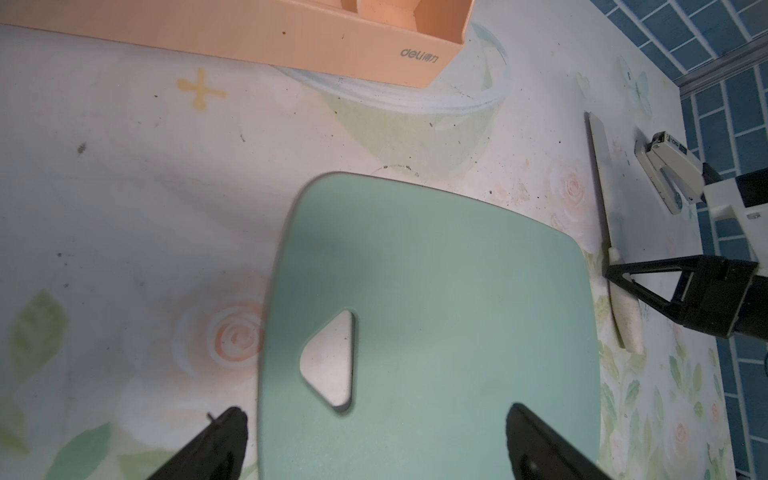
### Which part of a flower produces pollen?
The anther

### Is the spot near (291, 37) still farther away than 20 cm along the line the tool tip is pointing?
No.

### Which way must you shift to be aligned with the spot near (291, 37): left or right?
left

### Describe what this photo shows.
The camera looks down at a table surface printed with leaves and swirls, with a smooth flat panel lying in the middle. Part of an orange container shows along the top, and a robot gripper reaches in from the right near a long thin object. Blue tiles are visible past the table's edge.

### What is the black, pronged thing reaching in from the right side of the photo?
A robot gripper

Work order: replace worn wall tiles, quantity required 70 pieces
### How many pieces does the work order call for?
The work order calls for 70 pieces.

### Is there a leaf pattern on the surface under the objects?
Yes, there are printed leaves on the surface.

